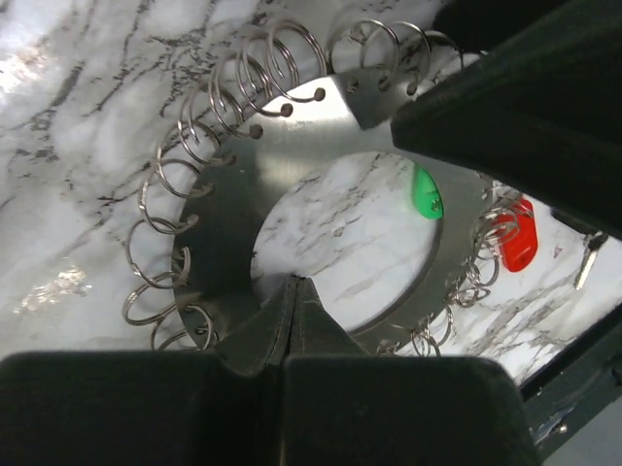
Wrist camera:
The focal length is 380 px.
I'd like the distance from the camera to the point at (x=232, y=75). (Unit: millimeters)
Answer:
111 mm.
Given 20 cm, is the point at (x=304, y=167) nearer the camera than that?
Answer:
Yes.
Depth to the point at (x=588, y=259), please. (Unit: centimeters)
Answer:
24 cm.
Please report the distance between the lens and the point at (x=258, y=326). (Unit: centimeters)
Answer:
9 cm.
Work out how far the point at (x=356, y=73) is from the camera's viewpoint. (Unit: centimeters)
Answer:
12 cm.
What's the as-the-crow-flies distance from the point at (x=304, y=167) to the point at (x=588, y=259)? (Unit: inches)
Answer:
9 in.
